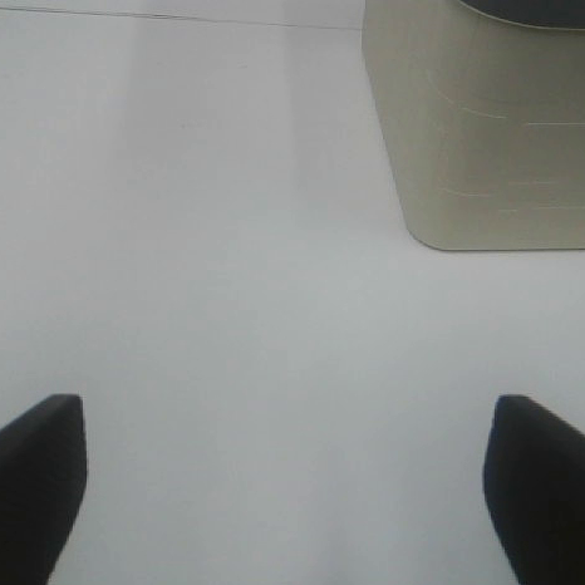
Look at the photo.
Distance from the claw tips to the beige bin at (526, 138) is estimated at 0.337 metres.
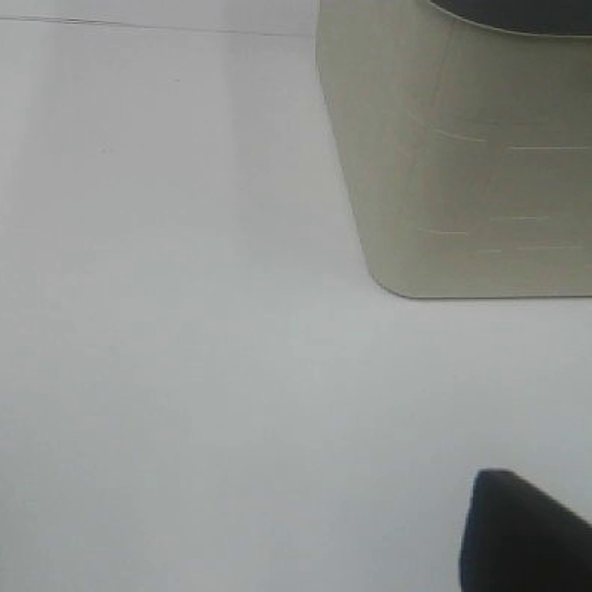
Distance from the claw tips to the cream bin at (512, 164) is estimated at 0.337 metres.
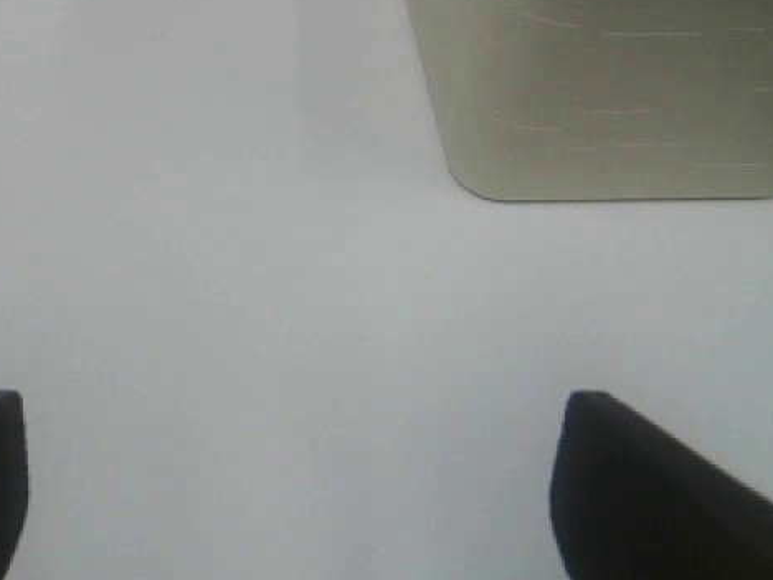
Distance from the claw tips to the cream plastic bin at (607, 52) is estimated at 0.337 metres.
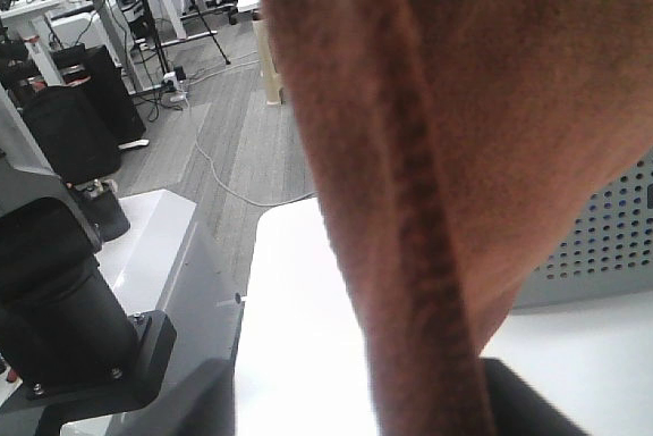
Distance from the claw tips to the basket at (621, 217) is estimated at 0.370 metres.
